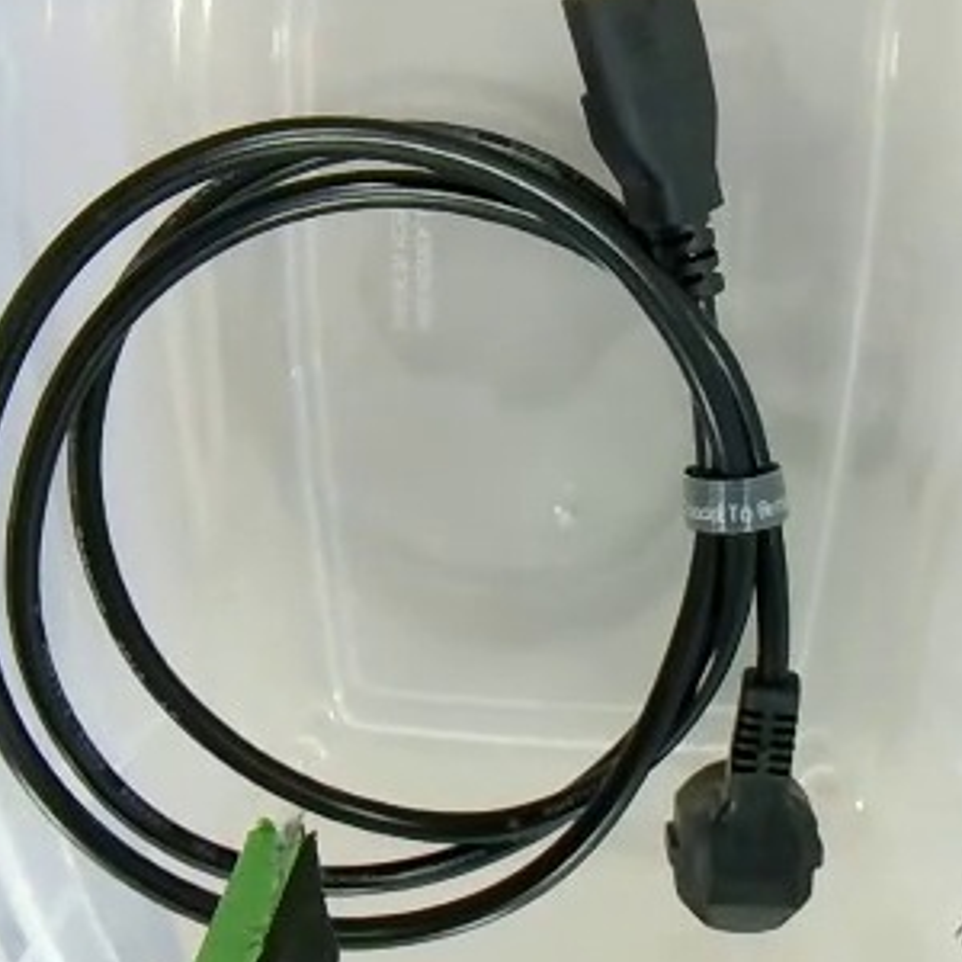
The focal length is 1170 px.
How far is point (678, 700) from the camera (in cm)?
23.0
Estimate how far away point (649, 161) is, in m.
0.20
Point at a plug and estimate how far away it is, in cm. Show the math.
Position in the image: (742, 832)
Edge pixels: (675, 813), (802, 795)
Apparent span = sqrt((802 - 675)**2 + (813 - 795)**2) = 128 px
Physical span ~ 2.8 cm
Depth = focal length * physical span / apparent span = 1170 * 2.8 / 128 = 25.6 cm
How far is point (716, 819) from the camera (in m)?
0.24
